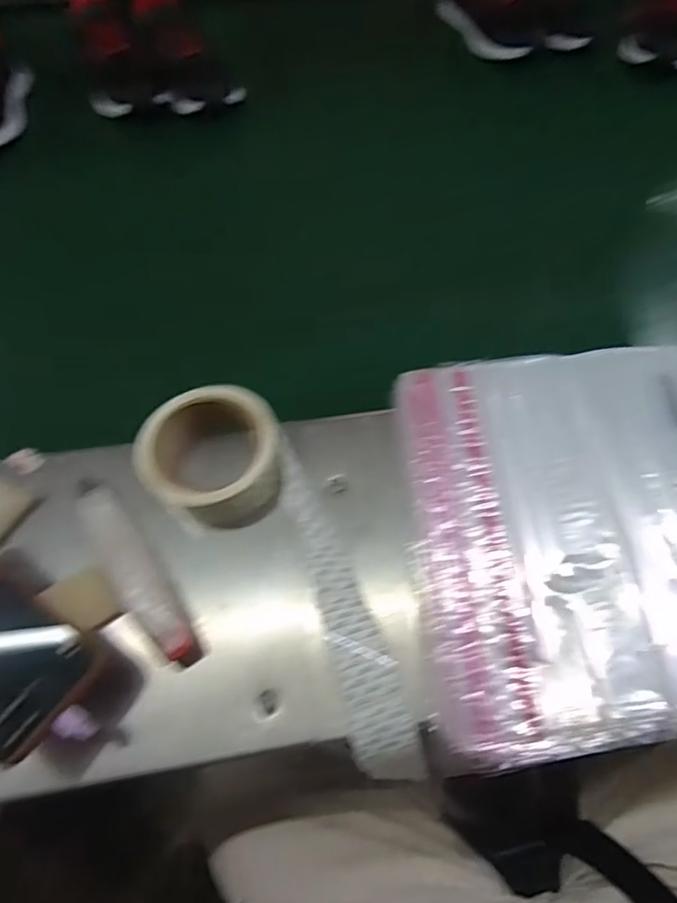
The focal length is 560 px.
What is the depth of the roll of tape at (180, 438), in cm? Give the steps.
Opposite edges: (132, 457), (283, 457)
Actual size ~ 11.4 cm
Apparent size = 283 - 132 = 151 px
Distance from the camera = focal length * actual size / apparent size = 560 * 11.4 / 151 = 42.3 cm
